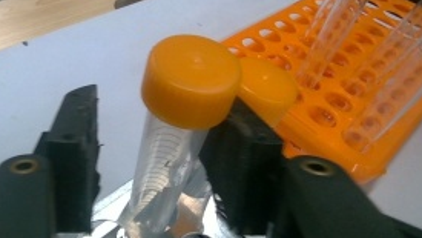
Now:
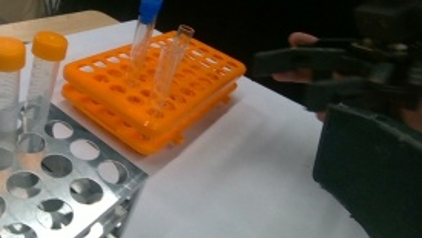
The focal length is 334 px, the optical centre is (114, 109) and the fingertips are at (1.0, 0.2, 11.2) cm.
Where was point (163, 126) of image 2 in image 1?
[374, 168]
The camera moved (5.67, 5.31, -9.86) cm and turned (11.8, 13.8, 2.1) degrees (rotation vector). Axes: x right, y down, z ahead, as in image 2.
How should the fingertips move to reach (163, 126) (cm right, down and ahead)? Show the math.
Match in image 1: (374, 168)
Lens distortion: small
Corrected for the turn = (374, 168) rotated by (-11.8, -13.8, -2.1) degrees = (276, 221)
Parallax in x = 276 - 163 = 113 px
Pixels from centre = 276 - 114 = 162 px
Depth = (focal length * move right - pixels from centre * move ahead) / parallax = (334 * 5.67 - 162 * (-9.86)) / 113 = (1893.78 - (-1597.32)) / 113 = 3491.1 / 113 = 30.9 cm
Right of the camera = (x - centre x) * depth / focal length = (163 - 114) * 30.9 / 334 = 4.5 cm
Down from the camera = (y - centre y) * depth / focal length = (126 - 109) * 30.9 / 334 = 1.6 cm
From the fingertips = (right, down, depth) - fingertips = (4.5, 1.6, 30.9) - (1.0, 0.2, 11.2) = (3.5, 1.4, 19.7) cm
Would closing now pinch that exact spot? no
